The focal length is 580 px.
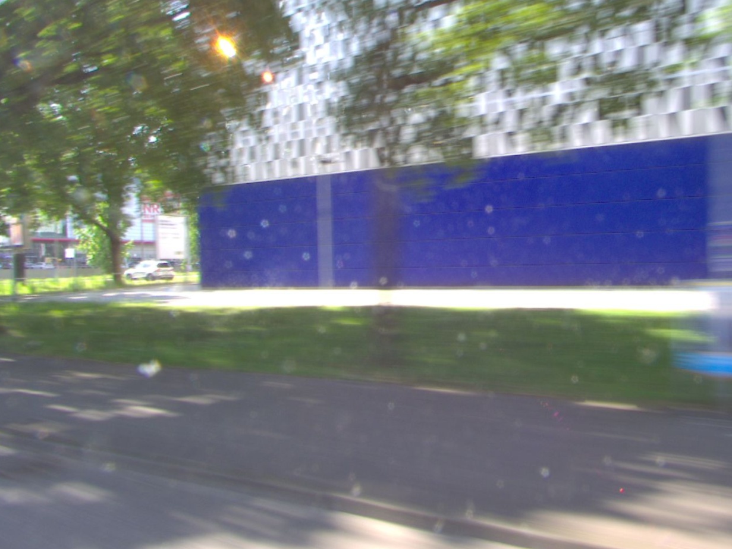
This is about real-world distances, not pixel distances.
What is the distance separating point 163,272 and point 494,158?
1213 inches

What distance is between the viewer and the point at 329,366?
8.62m

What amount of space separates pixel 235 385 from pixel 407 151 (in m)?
6.04

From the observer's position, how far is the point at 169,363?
31.5ft

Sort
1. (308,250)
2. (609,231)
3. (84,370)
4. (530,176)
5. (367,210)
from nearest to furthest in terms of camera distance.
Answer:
(84,370) → (609,231) → (530,176) → (367,210) → (308,250)

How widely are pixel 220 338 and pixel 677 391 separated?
859cm

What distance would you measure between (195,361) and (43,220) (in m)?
37.1

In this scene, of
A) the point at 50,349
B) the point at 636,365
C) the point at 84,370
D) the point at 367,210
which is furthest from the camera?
the point at 367,210

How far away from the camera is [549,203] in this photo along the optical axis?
20.6m

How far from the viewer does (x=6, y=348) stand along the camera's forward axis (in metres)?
12.1

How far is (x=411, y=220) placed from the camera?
23687 millimetres

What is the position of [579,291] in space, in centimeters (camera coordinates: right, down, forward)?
(728, 54, 1918)

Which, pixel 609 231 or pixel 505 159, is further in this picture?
pixel 505 159

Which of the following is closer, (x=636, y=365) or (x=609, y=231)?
(x=636, y=365)

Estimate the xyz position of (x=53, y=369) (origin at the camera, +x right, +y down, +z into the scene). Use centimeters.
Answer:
(-475, 141, 970)

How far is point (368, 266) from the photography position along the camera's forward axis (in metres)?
24.9

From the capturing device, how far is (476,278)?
2221 centimetres

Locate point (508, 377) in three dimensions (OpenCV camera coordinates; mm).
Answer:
(1782, 1238, 7134)

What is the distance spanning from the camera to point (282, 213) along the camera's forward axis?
27.3m

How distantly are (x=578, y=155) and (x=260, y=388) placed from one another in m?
16.3

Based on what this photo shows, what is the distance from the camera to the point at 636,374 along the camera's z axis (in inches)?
268

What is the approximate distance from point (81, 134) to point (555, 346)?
1247 cm
